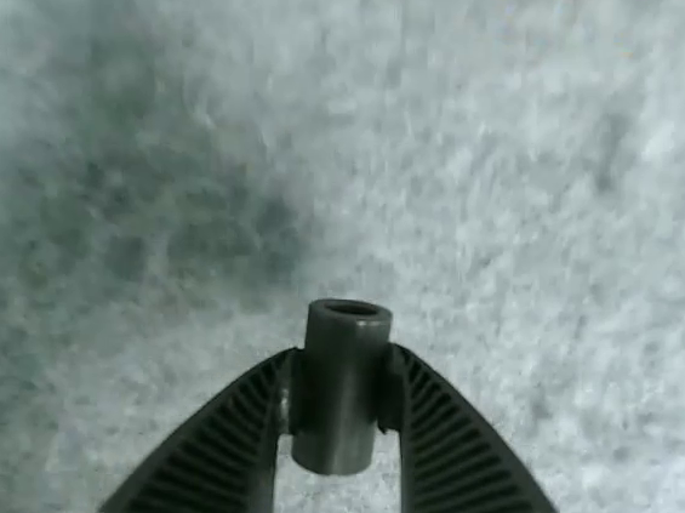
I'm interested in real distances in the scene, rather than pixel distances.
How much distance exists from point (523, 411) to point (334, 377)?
0.283ft

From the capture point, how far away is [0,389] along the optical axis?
0.606ft

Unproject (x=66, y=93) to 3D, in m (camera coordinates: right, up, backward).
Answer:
(-0.091, 0.054, -0.187)

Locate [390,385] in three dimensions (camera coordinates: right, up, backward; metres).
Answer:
(0.010, -0.028, -0.117)

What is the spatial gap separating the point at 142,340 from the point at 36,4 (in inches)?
4.63

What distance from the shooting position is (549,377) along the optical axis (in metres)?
0.174

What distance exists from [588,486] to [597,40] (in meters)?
0.145

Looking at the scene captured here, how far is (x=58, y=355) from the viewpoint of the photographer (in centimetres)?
18.4

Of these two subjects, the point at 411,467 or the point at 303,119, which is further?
the point at 303,119

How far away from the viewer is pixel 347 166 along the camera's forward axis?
18.0 cm

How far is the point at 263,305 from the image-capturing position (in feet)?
0.590

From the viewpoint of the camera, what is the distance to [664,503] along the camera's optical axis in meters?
0.170

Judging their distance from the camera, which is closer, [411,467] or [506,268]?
[411,467]

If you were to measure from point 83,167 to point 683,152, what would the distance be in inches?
7.73

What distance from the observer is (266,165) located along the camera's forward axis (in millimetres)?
181

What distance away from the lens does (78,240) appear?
18.5 centimetres

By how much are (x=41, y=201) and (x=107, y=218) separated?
2.2 cm

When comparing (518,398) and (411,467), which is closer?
(411,467)

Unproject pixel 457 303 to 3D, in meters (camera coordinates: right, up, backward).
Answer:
(0.038, -0.015, -0.176)

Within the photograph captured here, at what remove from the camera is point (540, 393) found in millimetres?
174

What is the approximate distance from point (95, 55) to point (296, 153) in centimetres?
7.4
